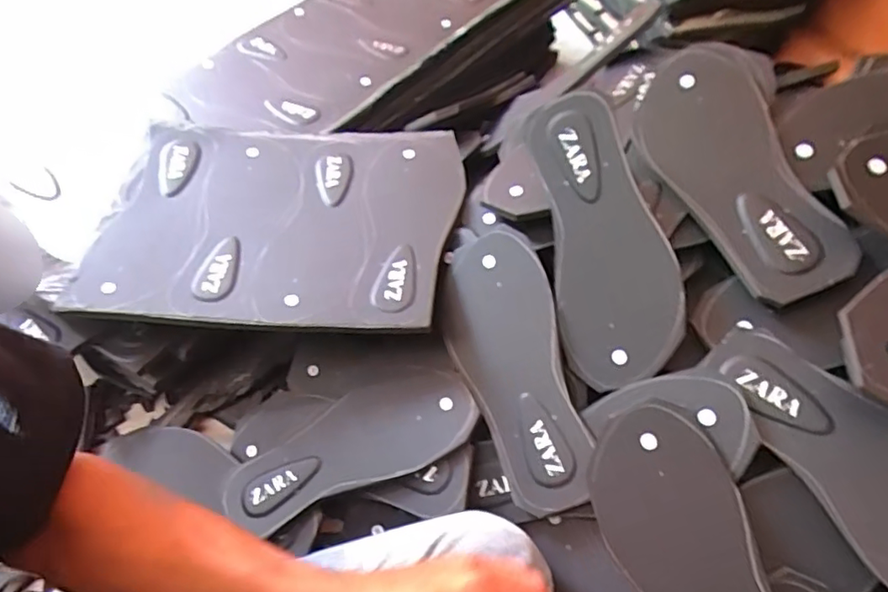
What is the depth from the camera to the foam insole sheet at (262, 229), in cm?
57.8
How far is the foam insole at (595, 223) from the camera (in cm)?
48.3
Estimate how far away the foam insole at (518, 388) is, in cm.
50.5
